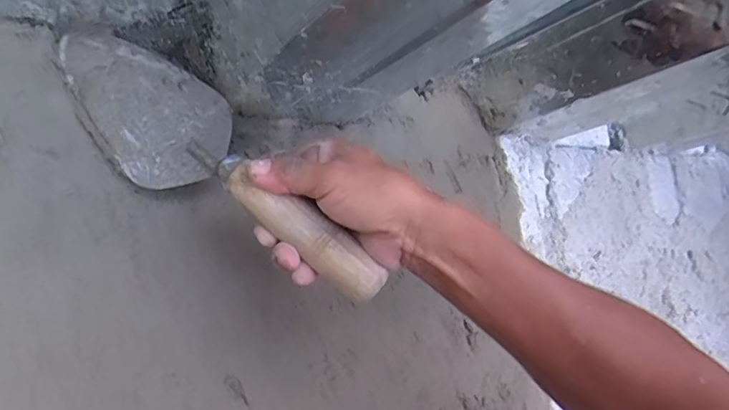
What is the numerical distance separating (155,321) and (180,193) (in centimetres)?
9.6

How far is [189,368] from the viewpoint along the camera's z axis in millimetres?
375

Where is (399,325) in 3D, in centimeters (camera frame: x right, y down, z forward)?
(3.4, 11.3, 48.7)

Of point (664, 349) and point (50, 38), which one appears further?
point (50, 38)

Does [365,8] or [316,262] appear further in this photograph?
[316,262]

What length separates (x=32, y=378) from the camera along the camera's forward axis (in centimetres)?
32.4

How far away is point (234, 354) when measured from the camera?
0.395 metres

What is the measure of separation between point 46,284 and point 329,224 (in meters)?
0.189

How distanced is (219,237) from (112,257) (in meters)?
0.078

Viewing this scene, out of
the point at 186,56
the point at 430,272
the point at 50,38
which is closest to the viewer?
the point at 430,272

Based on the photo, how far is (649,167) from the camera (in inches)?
33.53

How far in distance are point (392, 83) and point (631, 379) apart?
0.851 feet

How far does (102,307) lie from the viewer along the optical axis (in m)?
0.352

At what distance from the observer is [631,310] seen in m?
0.332

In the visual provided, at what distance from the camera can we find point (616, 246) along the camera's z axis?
750 mm

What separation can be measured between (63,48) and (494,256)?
333 millimetres

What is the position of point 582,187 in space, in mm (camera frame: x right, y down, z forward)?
(309, -25, 730)

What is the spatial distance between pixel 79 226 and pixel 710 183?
1029 mm

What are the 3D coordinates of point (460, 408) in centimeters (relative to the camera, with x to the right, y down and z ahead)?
(9.5, 20.2, 51.1)

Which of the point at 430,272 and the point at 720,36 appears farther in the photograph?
the point at 720,36

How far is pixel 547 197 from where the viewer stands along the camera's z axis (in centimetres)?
68.6

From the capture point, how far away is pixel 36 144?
0.347m

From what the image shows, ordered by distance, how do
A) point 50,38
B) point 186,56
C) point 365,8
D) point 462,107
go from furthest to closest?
point 462,107 → point 186,56 → point 50,38 → point 365,8
